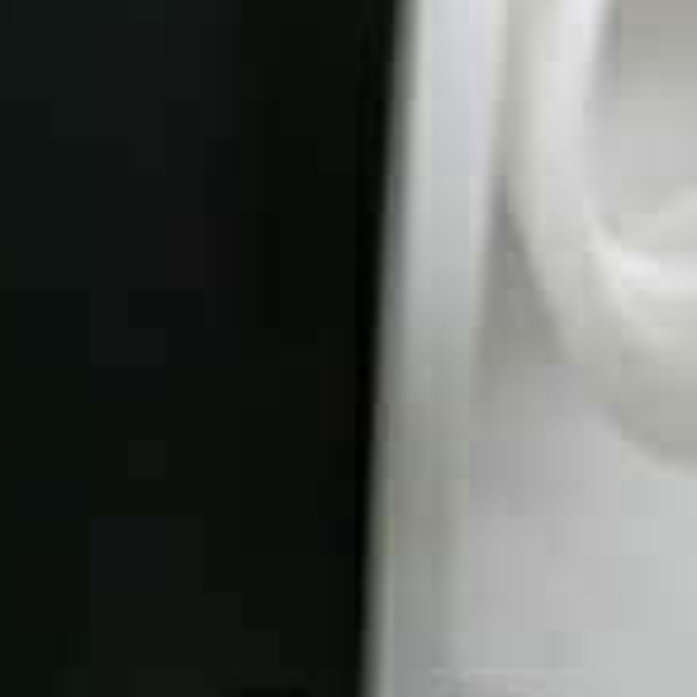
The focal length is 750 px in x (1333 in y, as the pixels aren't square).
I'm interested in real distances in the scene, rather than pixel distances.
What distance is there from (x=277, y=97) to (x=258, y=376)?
2.1cm

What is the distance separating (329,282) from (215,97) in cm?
1.9

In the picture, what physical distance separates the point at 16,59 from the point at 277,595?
0.051 metres

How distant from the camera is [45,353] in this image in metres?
0.097

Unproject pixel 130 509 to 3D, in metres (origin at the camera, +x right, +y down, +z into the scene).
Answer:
(-0.030, 0.012, 0.102)

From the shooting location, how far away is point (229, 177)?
3.60 inches

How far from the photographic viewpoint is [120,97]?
0.090 metres

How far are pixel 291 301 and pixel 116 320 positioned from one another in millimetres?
23

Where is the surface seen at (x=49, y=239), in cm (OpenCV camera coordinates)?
(-3.8, -0.8, 9.4)

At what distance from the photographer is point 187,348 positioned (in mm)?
96

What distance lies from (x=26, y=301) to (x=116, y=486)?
0.018m

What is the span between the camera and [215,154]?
0.298 feet

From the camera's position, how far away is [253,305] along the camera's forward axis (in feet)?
0.311

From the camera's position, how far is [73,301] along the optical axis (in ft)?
0.313

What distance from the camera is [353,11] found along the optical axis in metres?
0.087

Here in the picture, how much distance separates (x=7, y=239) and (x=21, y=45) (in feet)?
0.047

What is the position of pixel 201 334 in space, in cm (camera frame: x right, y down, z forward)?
(-1.9, -0.1, 9.6)

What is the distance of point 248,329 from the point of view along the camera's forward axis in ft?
0.314
